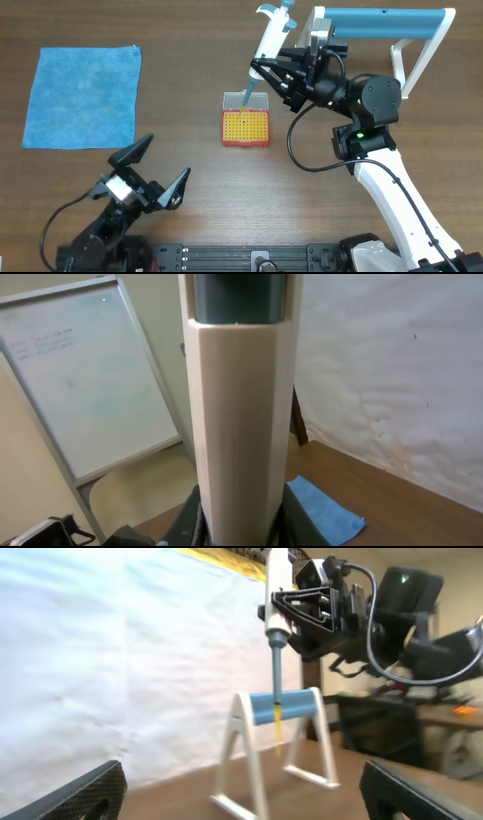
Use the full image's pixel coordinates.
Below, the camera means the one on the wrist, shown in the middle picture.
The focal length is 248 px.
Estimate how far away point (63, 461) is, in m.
1.328
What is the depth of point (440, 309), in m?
0.442
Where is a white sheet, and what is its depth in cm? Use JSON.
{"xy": [407, 357], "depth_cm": 53.1}
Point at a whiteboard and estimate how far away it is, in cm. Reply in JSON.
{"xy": [83, 372], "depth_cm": 133.2}
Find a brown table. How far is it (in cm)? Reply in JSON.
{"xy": [392, 493], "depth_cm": 62.2}
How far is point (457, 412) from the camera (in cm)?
47.4
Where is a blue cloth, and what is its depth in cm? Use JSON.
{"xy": [325, 508], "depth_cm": 64.9}
